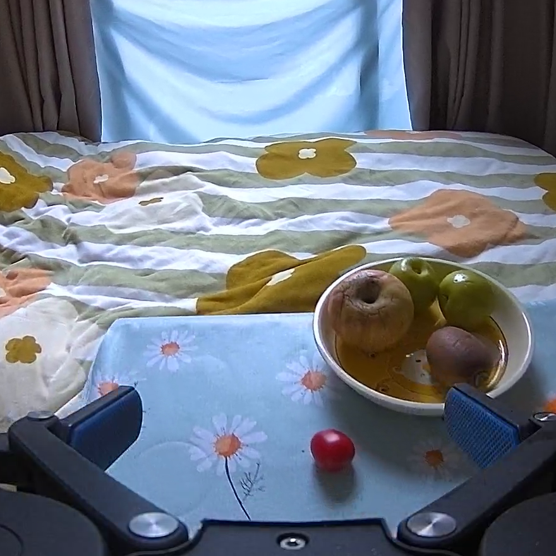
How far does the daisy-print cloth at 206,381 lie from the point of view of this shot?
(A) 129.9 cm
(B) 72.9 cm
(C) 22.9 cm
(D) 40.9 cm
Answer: D
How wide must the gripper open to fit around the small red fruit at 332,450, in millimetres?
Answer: 32 mm
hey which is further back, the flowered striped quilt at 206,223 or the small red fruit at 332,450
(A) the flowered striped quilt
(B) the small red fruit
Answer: A
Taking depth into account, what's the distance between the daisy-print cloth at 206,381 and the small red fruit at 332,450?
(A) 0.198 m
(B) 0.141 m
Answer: B
